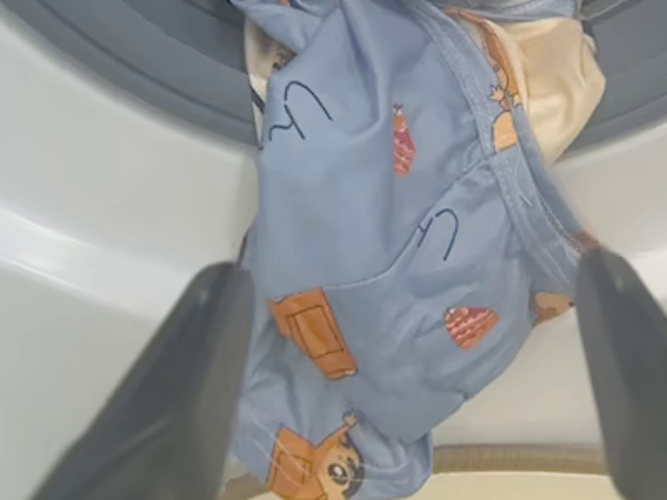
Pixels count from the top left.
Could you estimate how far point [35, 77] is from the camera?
25.8 centimeters
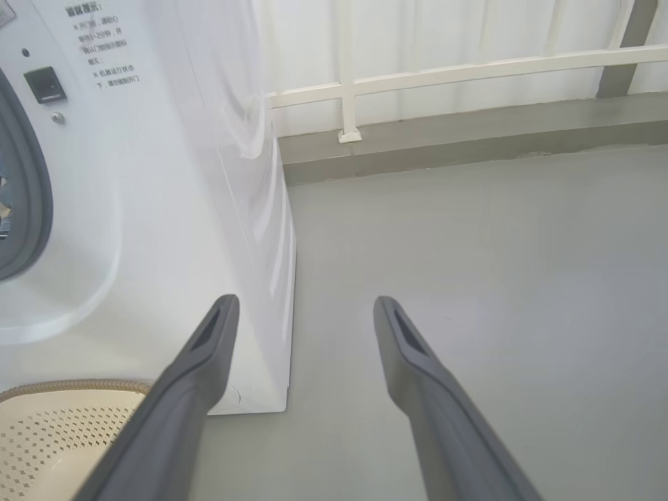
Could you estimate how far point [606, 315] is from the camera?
54.3 centimeters
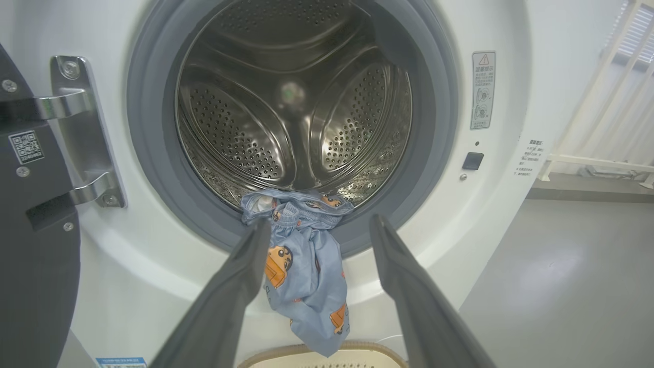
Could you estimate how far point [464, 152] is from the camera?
28.8 centimeters
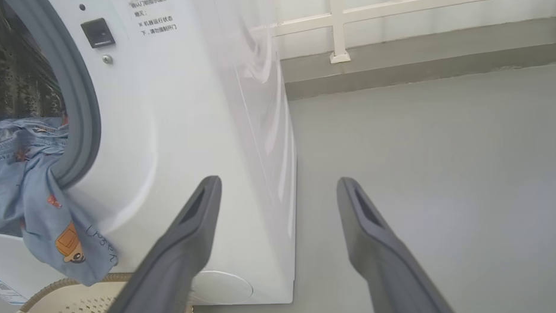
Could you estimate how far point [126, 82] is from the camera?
24.9 centimeters
